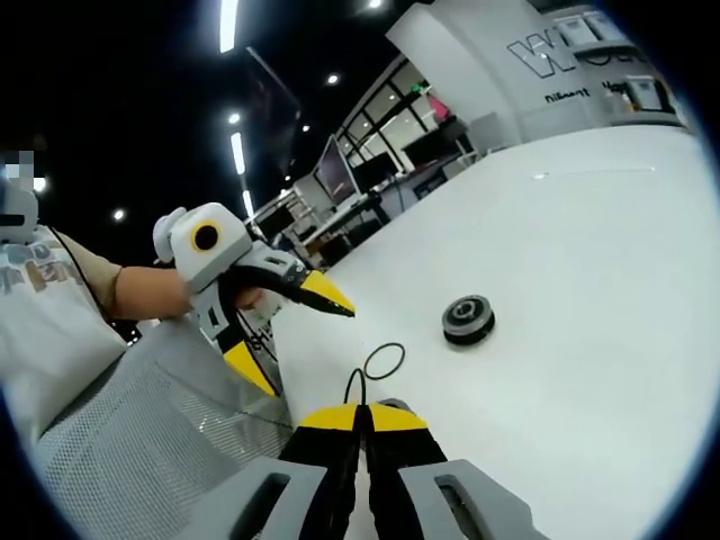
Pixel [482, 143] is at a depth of 1.84 m.
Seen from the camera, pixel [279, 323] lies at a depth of 0.51 m.
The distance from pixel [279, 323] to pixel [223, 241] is 0.36 m.
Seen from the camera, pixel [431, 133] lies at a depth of 2.60 m.
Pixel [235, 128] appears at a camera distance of 2.12 m.
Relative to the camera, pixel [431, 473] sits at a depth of 0.05 m.
